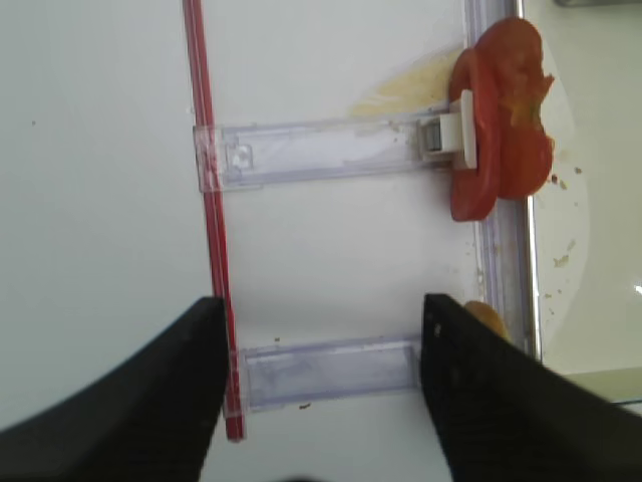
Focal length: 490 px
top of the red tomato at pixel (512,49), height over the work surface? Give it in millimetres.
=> 57
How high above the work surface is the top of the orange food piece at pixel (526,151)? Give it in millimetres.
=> 57
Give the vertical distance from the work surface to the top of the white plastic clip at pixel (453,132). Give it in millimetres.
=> 50
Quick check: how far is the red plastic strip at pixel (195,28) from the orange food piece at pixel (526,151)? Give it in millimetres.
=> 198
